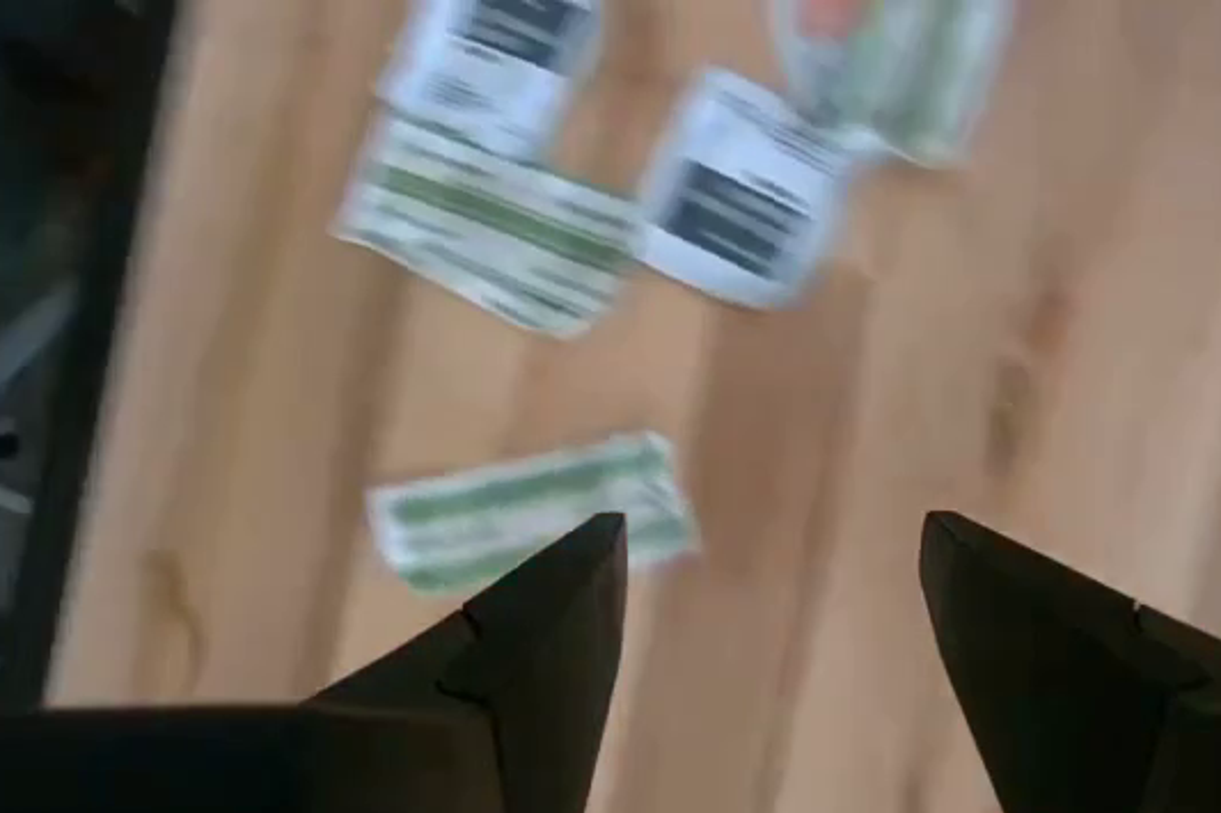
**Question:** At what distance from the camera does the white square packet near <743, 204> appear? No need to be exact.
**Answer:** 20 centimetres.

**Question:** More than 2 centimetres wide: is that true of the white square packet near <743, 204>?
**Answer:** Yes.

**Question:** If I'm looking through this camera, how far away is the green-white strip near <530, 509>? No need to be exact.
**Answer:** 20 centimetres.

